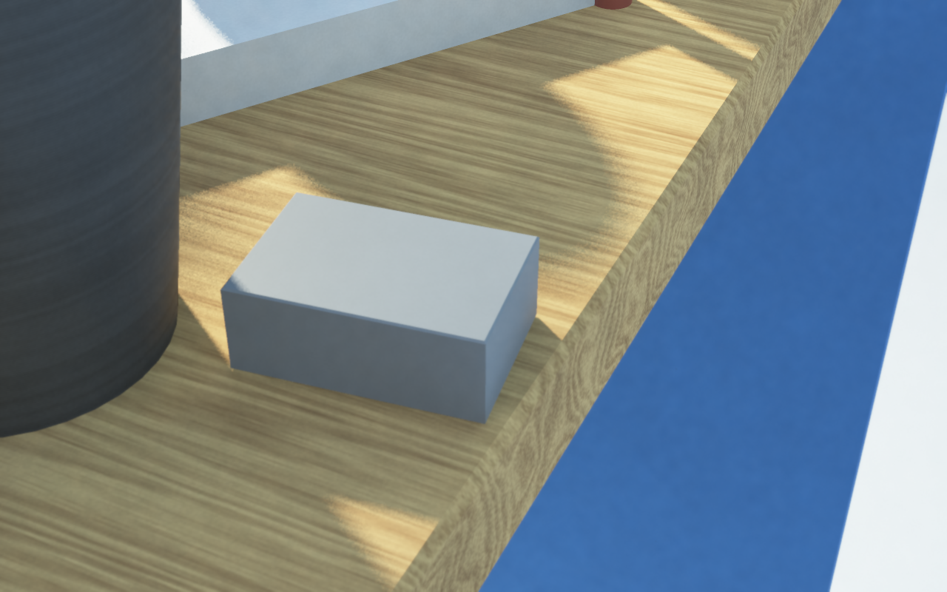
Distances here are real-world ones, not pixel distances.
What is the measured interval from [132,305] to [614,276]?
0.098 metres

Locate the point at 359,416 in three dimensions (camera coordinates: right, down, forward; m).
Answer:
(-0.020, 0.022, 0.250)

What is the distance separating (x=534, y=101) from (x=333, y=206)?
8.9 centimetres

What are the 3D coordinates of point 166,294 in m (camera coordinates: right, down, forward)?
(-0.057, 0.000, 0.258)

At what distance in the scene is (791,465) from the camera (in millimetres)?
1028

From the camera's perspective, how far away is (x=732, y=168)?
0.363 metres

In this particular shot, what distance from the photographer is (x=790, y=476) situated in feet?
3.394

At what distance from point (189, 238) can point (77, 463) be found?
0.225 ft

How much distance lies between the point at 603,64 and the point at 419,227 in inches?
4.44

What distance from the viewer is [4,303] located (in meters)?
0.225

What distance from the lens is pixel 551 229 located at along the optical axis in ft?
0.977

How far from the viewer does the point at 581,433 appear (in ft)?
3.627

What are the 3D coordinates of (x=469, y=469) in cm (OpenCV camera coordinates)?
(-0.1, 3.0, 24.0)

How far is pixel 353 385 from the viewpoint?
253 millimetres

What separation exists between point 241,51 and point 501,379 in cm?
12.2

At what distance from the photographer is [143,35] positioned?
0.216m

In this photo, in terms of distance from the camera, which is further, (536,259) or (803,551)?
(803,551)

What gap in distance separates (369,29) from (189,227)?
80 mm

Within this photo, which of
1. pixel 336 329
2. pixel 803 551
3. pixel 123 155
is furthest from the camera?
pixel 803 551

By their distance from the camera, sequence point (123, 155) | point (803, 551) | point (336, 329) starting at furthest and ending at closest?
1. point (803, 551)
2. point (336, 329)
3. point (123, 155)

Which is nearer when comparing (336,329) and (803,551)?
(336,329)

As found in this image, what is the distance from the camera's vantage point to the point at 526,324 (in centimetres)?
26.6
